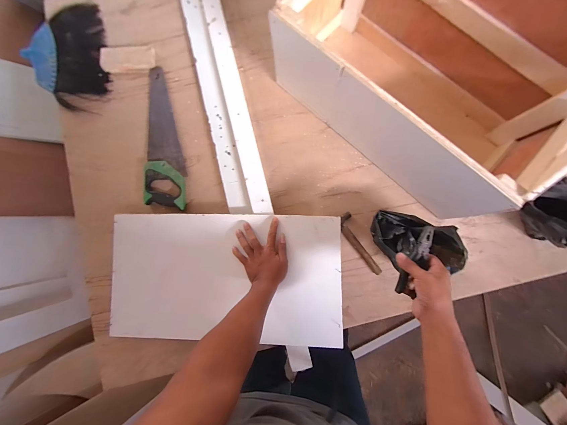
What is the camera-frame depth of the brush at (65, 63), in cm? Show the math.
Edge pixels: (76, 4), (76, 111)
True span across the line of sight ≈ 32.7 cm
Span in pixels = 111 − 4 = 107 px
Focal length ≈ 240 px
Distance from the camera = focal length × true span / span in pixels = 240 × 32.7 / 107 = 73.3 cm
